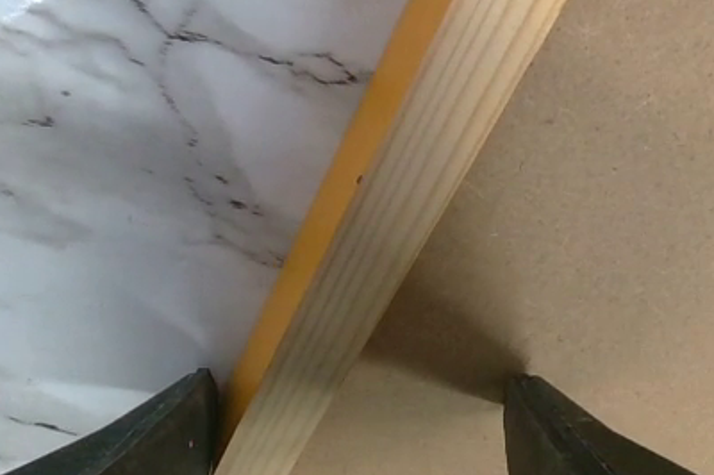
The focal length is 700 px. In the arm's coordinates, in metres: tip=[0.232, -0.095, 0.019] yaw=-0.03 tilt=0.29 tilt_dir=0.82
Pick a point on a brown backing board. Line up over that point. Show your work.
Brown backing board: pixel (702, 225)
Going straight down, the gripper lands at: (363, 382)
Gap right in the image ≈ 0.071 m
Gap up in the image ≈ 0.031 m
Image right, in the arm's axes = (cos(yaw), sin(yaw)) = (cos(-0.03), sin(-0.03)) = (1.000, -0.030)
Image up, in the arm's axes = (-sin(yaw), cos(yaw)) = (0.030, 1.000)
Move = gap right × image right + gap up × image up = 0.071 × (1.000, -0.030) + 0.031 × (0.030, 1.000) = (0.072, 0.029) m
Target = tip + move = (0.232, -0.095) + (0.072, 0.029) = (0.304, -0.066) m
Length of the move = √(0.072² + 0.029²) = 0.078 m
Already lined up (within 0.02 m)? 0.078 ≥ 0.02, so no
